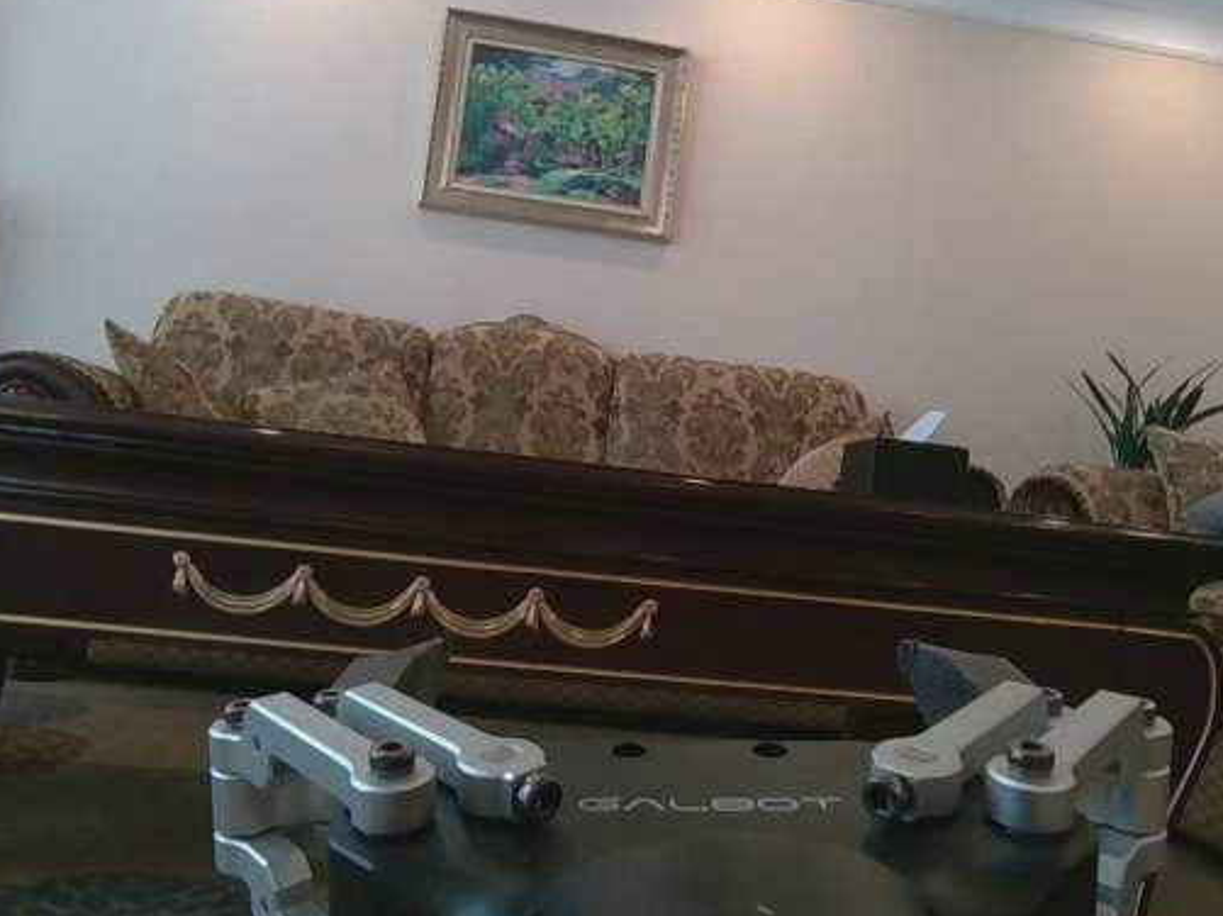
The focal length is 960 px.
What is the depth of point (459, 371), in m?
2.69
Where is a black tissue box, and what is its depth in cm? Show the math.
Position in the image: (888, 468)
Edges: (843, 463), (966, 476)
Size in pixels = √((966 − 843)² + (476 − 463)²) = 124 px
Physical size ≈ 15.6 cm
Distance from the camera = focal length × physical size / size in pixels = 960 × 15.6 / 124 = 120.8 cm
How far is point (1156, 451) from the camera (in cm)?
192.1
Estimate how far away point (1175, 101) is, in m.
3.35
